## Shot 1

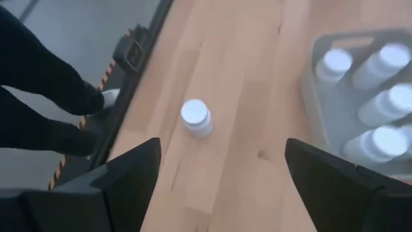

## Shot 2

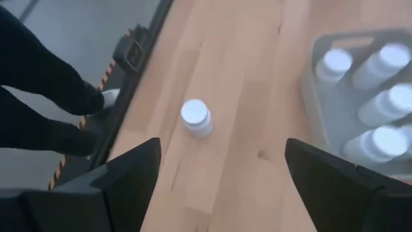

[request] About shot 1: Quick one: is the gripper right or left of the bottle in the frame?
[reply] left
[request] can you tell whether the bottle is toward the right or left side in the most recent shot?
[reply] right
